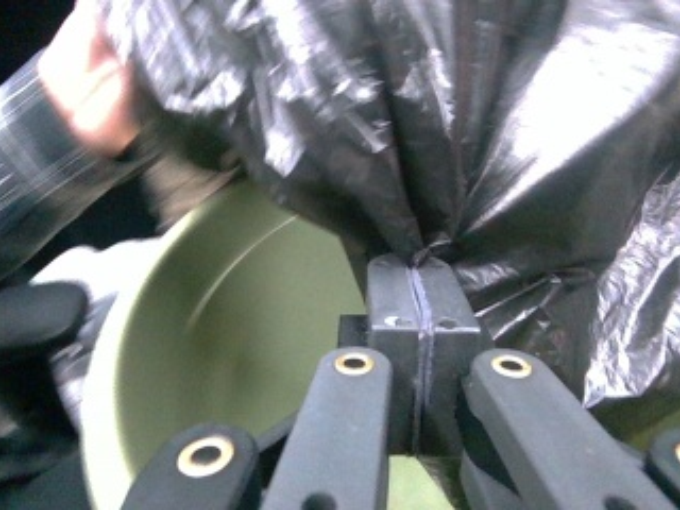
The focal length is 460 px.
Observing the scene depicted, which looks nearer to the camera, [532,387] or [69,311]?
[532,387]

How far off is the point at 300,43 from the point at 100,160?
22.1 centimetres

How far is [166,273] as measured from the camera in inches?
7.08

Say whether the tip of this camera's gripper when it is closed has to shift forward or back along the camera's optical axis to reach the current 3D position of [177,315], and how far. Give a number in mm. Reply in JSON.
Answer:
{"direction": "forward", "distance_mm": 71}

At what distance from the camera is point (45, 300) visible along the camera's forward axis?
0.467 meters

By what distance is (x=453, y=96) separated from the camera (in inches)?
3.70

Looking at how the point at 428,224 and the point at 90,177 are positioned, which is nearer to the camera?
the point at 428,224

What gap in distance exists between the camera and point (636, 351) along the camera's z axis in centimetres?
9.3

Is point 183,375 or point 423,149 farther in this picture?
point 183,375

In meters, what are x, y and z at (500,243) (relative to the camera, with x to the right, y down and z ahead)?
(0.039, -0.003, 0.109)

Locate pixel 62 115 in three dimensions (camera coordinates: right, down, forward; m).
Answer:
(-0.151, -0.076, 0.256)

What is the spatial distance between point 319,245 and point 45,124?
0.557 feet

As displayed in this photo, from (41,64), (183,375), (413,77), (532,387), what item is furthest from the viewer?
(41,64)

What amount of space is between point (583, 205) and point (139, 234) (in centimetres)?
149.5

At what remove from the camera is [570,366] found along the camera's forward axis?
9.5cm

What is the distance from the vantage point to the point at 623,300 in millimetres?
100

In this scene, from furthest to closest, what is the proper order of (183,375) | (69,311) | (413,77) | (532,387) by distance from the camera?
(69,311) > (183,375) > (413,77) > (532,387)

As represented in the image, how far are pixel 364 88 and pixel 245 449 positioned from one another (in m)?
0.071

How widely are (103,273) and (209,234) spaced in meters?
1.630

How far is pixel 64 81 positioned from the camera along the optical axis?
24.8cm

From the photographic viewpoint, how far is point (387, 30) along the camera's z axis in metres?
0.093

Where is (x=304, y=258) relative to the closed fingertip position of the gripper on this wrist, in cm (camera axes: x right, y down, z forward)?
(-3.0, -0.5, 11.3)

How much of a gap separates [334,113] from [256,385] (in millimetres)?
144

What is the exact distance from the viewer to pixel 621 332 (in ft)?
0.313

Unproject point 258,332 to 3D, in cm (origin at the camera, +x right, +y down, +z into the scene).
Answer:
(-3.7, 3.6, 21.4)

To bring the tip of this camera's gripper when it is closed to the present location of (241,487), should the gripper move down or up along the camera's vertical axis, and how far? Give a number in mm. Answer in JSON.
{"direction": "down", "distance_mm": 19}

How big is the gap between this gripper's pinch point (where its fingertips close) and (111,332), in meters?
0.097
